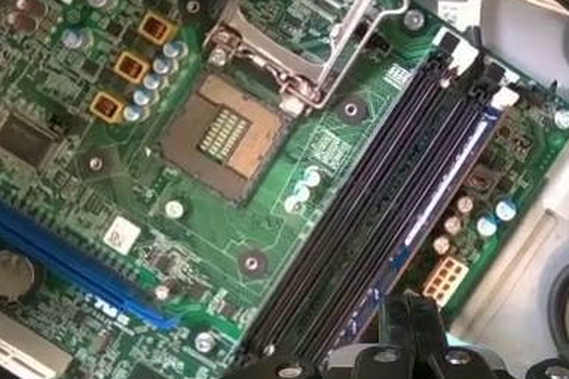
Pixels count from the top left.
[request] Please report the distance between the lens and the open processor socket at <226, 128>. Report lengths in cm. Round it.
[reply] approx. 24 cm
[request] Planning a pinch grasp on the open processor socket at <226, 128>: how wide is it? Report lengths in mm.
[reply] approx. 39 mm
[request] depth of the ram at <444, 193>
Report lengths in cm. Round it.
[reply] approx. 21 cm
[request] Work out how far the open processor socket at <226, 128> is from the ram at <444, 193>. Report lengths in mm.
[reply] approx. 92 mm
